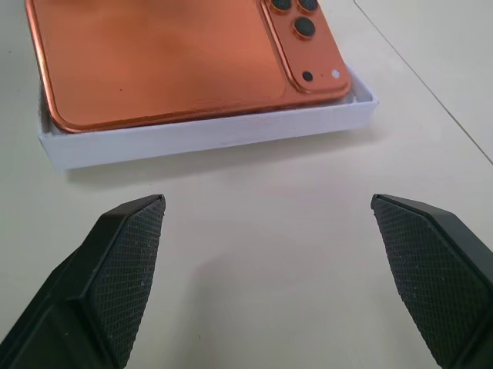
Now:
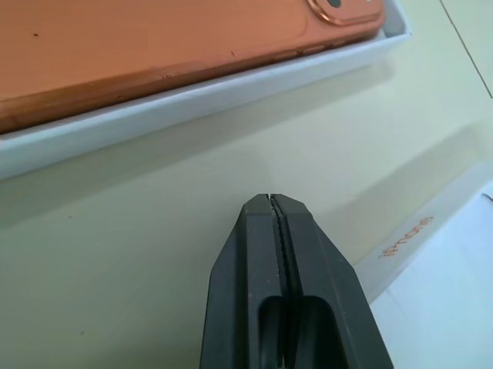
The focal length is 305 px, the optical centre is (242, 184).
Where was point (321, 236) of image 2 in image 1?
on the gripper
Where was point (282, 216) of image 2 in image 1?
on the gripper
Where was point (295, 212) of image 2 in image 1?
on the gripper
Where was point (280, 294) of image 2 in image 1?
on the gripper
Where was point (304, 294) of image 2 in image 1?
on the gripper
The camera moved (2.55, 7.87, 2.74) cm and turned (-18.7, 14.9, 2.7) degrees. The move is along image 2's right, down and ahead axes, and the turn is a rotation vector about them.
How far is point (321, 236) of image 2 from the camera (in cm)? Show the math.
In image 1: it moves with the camera, so can't triangulate
Depth by eye ≈ 7.1 cm
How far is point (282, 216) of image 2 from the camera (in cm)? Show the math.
In image 1: it moves with the camera, so can't triangulate
Depth by eye ≈ 7.7 cm
